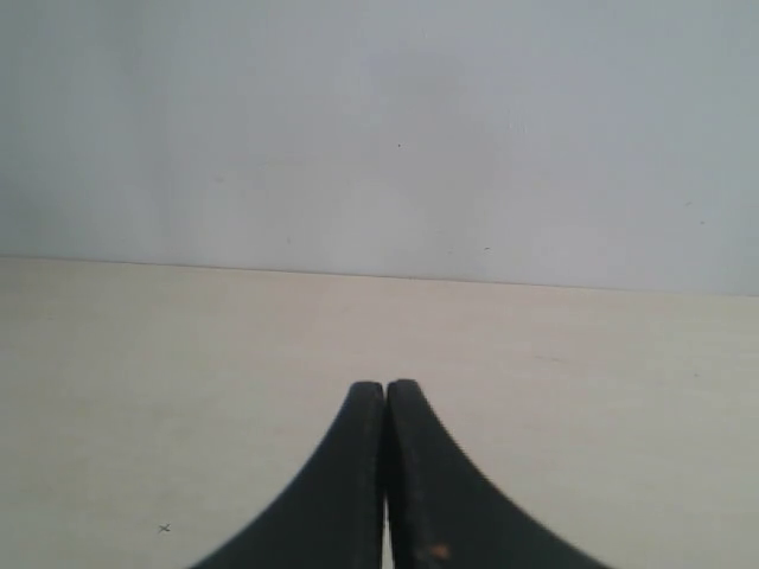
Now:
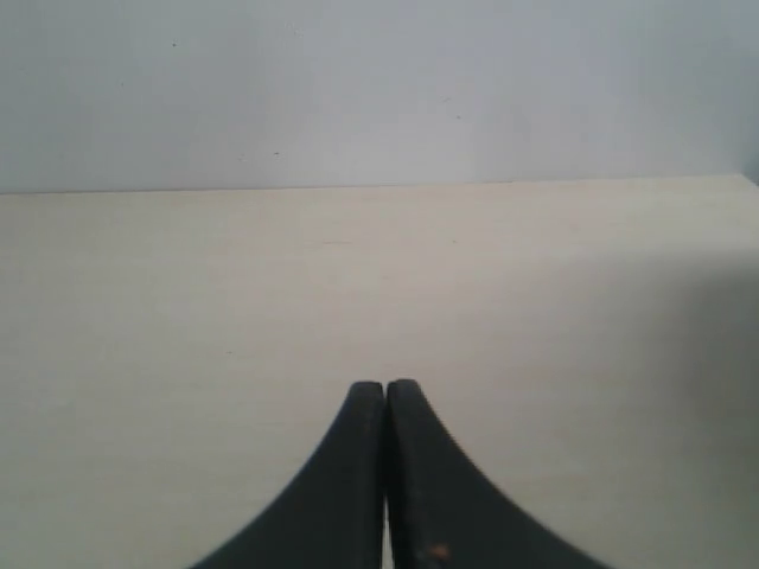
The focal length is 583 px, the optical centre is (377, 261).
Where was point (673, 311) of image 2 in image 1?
out of view
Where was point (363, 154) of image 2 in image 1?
[582, 255]
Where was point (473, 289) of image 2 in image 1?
[725, 448]
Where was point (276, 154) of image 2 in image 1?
[488, 250]
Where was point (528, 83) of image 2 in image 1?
out of view
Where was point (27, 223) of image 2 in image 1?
[258, 303]
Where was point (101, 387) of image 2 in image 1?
hidden
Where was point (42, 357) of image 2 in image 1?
[269, 459]
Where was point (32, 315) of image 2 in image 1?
[261, 408]
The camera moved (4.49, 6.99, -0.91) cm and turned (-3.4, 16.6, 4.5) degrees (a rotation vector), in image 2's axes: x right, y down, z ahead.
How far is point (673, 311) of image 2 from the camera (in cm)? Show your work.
Match in image 1: out of view, so can't triangulate
Depth ≈ 46.9 cm
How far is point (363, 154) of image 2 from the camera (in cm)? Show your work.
Match in image 1: (582, 255)
Lens distortion: small
With the camera's turn undone = (582, 255) rotated by (3.4, -16.6, -4.5) degrees = (403, 213)
Shift in y = 213 - 154 = 59 px
Pixels from centre = 213 - 261 = -48 px
Depth = (focal length · move down - pixels from centre · move ahead) / shift = (583 · 6.99 - (-48) · (-0.91)) / 59 = (4075.17 - 43.68) / 59 = 4031.49 / 59 = 68.3 cm
